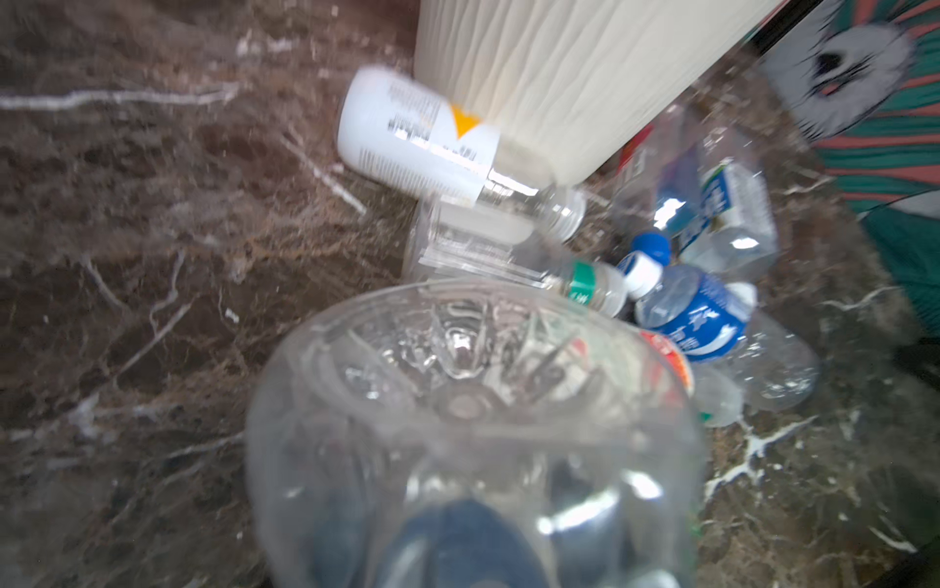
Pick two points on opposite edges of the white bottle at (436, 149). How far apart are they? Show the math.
True size ~ 18.4 cm
Endpoints: (343, 106), (582, 218)
Apparent size = sqrt((582 - 343)**2 + (218 - 106)**2) = 264 px
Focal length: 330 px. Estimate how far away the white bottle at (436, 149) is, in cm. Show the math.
Distance = focal length * true size / apparent size = 330 * 18.4 / 264 = 23.0 cm
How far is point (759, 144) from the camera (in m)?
0.500
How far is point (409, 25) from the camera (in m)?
0.348
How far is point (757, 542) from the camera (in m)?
0.256
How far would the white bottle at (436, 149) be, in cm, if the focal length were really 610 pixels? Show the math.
Distance = focal length * true size / apparent size = 610 * 18.4 / 264 = 42.5 cm
